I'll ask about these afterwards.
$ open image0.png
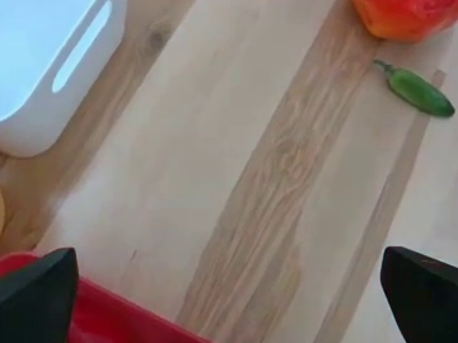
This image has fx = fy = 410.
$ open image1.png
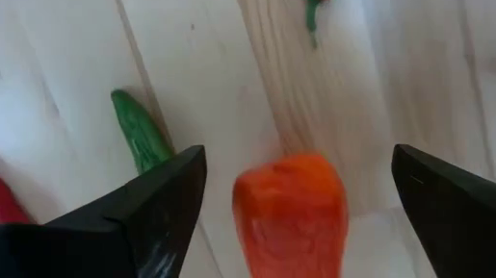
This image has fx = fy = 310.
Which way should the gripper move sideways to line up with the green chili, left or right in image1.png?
left
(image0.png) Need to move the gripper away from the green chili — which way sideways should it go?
left
